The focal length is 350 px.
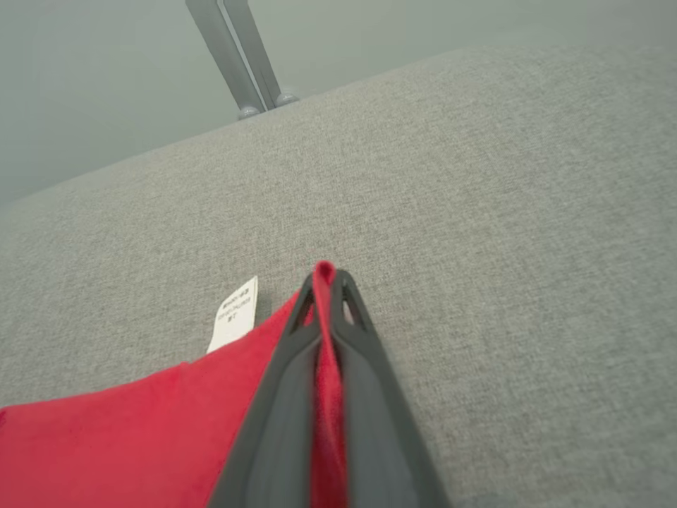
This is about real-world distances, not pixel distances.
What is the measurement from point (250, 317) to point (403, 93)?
7.39 inches

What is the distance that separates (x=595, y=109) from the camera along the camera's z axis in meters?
0.185

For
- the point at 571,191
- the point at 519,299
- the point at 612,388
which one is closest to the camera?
the point at 612,388

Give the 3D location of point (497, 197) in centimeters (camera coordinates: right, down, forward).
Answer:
(7.2, -2.5, 16.2)

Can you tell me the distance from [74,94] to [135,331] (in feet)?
1.729

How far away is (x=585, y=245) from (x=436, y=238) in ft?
0.182

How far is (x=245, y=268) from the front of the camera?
0.169m

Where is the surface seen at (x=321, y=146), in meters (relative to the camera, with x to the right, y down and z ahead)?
(-0.010, -0.068, 0.221)

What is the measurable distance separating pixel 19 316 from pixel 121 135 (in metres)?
0.466

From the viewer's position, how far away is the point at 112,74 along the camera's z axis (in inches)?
18.95

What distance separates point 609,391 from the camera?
10.9cm

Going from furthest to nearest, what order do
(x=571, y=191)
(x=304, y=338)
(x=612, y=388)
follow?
(x=571, y=191) > (x=612, y=388) > (x=304, y=338)

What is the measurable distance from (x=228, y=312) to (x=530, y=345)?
0.380 ft

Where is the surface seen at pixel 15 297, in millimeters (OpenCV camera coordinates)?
(-200, 27, 200)

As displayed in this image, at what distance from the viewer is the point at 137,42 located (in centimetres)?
45.8

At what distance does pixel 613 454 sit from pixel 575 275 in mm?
60

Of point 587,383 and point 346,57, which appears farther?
point 346,57

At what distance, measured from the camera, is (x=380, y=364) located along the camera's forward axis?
0.232 ft

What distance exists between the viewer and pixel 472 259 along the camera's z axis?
0.146 metres

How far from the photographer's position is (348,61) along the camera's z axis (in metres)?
0.524

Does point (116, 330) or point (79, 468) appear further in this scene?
point (116, 330)

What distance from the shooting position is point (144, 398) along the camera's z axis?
129mm
